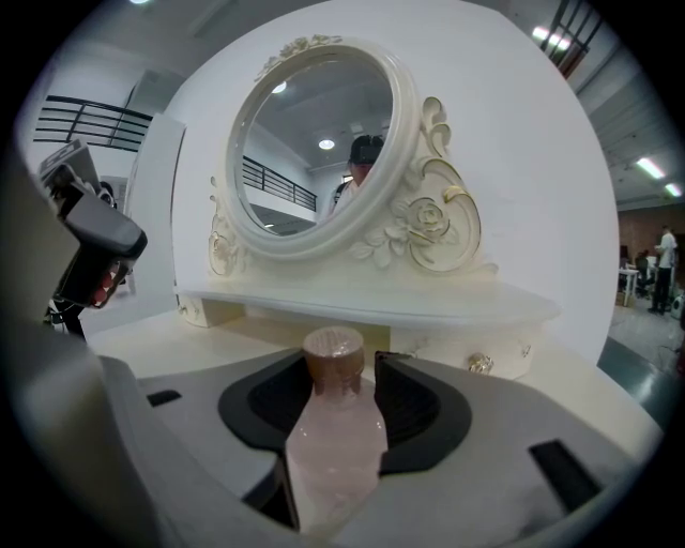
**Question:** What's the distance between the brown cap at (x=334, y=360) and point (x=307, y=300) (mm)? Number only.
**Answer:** 128

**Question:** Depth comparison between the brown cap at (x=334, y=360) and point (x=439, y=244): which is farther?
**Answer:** point (x=439, y=244)

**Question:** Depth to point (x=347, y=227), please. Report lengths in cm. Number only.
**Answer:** 25.9

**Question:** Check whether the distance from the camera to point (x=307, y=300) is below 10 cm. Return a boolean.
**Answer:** false

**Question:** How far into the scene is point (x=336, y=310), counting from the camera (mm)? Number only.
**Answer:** 165

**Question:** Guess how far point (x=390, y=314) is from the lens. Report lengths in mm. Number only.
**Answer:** 144

